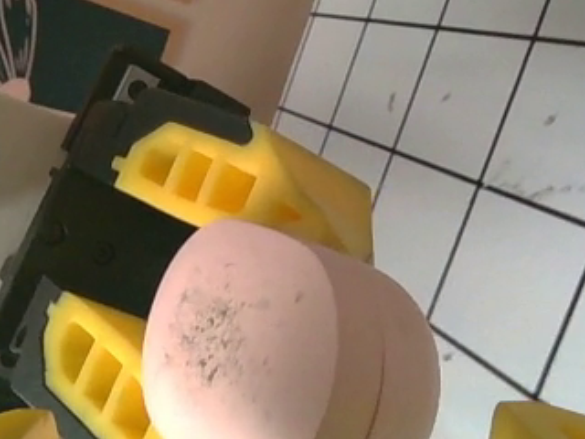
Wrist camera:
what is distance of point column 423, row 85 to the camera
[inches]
21.8 inches.
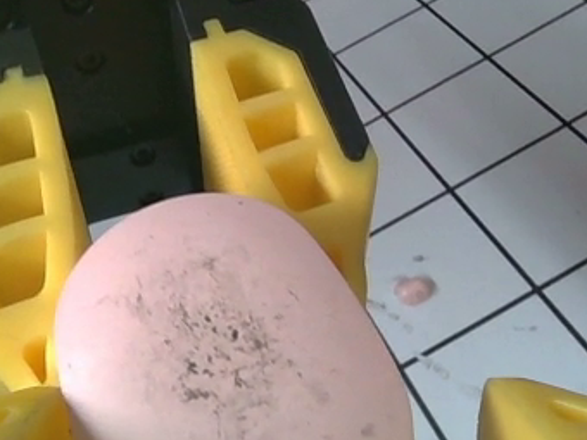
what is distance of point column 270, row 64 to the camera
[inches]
5.1 inches.
